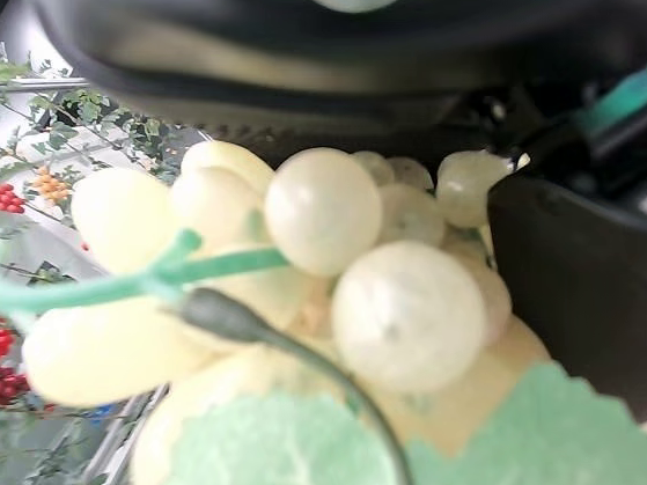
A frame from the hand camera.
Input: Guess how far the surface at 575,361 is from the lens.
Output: The depth is 0.065m.
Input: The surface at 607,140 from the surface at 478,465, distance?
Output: I'd say 0.055m.
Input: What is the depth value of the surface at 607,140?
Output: Its depth is about 0.055m.
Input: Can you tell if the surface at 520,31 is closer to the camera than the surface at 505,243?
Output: yes
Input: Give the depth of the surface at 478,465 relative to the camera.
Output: Estimated at 0.048m.
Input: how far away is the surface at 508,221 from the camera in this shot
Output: It's about 0.065m away.
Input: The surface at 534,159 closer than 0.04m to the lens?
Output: no
